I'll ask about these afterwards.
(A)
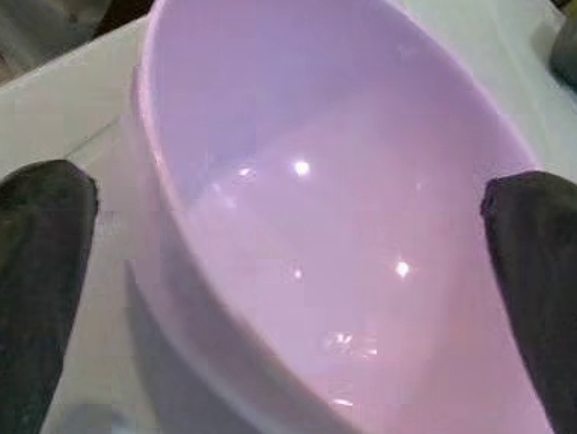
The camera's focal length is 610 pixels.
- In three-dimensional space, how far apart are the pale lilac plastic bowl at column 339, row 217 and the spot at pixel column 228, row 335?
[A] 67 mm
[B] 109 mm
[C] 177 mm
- B
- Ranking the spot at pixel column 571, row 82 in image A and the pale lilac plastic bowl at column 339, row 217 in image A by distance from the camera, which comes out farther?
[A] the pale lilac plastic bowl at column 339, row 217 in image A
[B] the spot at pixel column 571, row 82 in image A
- B
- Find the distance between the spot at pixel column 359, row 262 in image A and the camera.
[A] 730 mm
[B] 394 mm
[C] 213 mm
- C
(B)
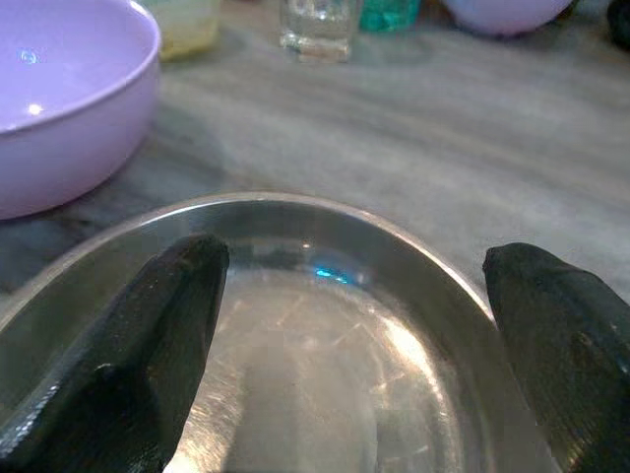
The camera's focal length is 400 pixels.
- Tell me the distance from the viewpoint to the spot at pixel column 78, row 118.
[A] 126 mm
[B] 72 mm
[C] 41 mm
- A
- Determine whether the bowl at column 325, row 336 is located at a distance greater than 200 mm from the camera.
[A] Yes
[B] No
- B
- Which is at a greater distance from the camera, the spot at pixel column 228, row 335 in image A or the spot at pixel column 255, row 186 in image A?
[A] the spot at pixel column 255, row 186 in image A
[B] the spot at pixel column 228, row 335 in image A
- A
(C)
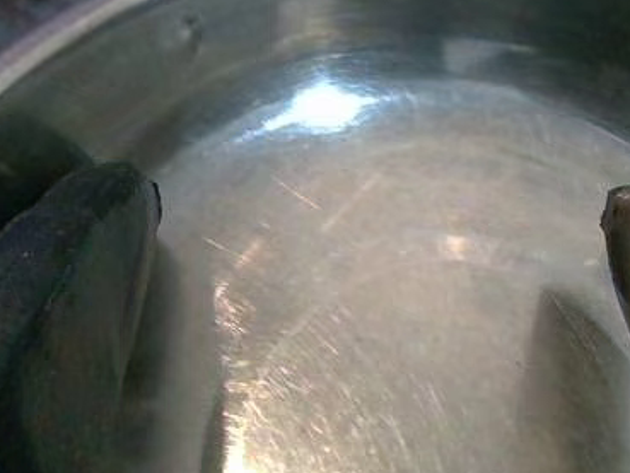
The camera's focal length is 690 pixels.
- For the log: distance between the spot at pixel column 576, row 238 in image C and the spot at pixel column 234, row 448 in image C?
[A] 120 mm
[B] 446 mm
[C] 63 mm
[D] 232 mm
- C
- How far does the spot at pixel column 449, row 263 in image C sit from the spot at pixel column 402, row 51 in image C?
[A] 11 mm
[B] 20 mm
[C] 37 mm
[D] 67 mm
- C
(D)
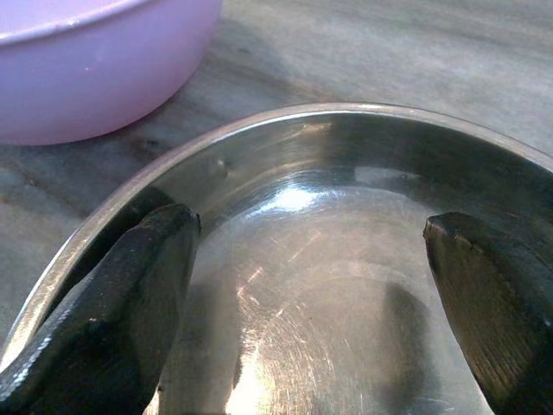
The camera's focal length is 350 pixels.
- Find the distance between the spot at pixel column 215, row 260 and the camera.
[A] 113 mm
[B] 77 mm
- A
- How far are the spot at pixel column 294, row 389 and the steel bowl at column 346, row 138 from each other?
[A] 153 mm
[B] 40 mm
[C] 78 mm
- C
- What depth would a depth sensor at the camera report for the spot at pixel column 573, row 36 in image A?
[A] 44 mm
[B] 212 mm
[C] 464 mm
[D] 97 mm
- C
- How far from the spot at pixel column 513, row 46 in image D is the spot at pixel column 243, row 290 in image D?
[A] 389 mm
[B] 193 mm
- B
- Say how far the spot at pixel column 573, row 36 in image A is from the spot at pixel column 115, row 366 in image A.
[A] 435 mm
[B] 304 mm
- A
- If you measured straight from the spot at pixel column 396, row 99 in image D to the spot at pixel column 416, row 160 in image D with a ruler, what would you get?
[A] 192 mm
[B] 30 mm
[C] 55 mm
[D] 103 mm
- C
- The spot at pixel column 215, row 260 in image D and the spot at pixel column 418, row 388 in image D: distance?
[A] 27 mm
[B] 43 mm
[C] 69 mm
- C
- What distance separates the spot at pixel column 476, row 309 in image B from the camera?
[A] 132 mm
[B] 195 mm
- A
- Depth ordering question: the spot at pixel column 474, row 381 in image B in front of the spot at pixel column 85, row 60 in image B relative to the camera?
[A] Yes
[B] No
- A
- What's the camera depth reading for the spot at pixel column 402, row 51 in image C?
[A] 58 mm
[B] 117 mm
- B
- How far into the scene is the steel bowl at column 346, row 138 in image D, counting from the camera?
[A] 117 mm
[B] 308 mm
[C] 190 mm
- A
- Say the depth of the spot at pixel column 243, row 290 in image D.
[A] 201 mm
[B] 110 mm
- B
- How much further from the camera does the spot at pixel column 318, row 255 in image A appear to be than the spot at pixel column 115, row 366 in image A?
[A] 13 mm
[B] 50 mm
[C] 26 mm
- B
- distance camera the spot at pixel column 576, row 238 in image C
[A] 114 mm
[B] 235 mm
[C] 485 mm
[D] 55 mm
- A
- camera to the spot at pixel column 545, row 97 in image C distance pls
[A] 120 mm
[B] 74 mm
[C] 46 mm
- A
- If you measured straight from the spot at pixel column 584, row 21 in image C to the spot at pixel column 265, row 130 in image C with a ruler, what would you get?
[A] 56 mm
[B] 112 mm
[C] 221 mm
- A
